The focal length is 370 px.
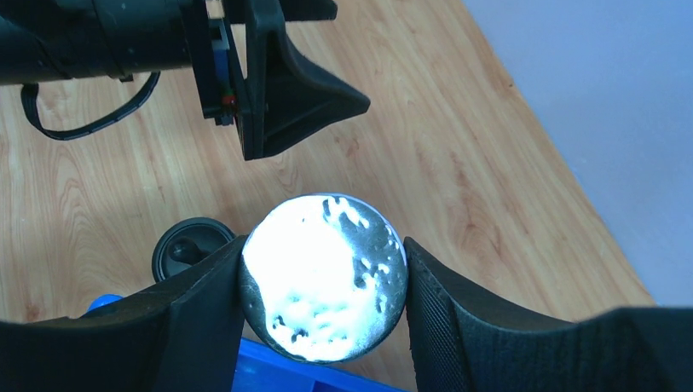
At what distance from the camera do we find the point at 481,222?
16.17 inches

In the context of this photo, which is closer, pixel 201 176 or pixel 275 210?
pixel 275 210

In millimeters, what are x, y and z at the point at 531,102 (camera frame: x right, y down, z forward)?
(236, -119, 469)

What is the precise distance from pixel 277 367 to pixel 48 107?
37.8 centimetres

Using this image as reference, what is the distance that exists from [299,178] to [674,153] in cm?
35.8

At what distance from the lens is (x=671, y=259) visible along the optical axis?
371 mm

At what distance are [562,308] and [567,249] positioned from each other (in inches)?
2.61

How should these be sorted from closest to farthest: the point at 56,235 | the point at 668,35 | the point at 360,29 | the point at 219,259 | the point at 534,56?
the point at 219,259 < the point at 668,35 < the point at 56,235 < the point at 534,56 < the point at 360,29

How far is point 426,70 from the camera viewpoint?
0.476 m

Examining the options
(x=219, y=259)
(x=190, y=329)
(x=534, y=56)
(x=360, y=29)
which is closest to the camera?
(x=190, y=329)

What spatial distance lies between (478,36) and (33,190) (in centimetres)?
56.4

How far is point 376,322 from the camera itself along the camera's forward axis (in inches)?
4.55

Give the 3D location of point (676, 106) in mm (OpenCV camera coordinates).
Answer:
(288, -79, 323)

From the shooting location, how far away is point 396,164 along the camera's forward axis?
0.424 metres

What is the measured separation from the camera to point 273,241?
12.2 cm

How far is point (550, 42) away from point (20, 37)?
466mm

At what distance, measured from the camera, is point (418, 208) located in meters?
0.408

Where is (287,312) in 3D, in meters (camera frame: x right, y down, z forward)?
(-0.019, 0.037, 0.116)

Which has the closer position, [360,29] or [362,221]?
[362,221]

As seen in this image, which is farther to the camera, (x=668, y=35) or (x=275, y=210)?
(x=668, y=35)

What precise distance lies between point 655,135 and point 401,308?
1.205ft

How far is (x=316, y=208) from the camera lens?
126 mm

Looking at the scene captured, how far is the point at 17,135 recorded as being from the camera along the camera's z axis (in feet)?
1.263
